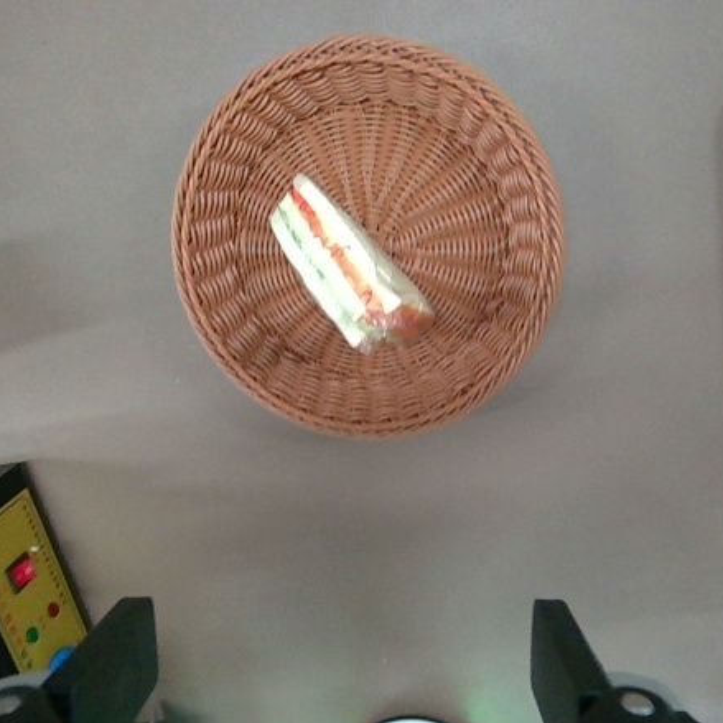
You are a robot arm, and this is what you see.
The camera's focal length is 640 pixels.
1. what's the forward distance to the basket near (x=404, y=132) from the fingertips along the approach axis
Around 0.362 meters to go.
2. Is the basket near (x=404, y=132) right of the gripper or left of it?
Looks like right.
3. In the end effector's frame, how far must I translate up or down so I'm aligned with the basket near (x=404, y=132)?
Move the gripper 0.203 meters up.
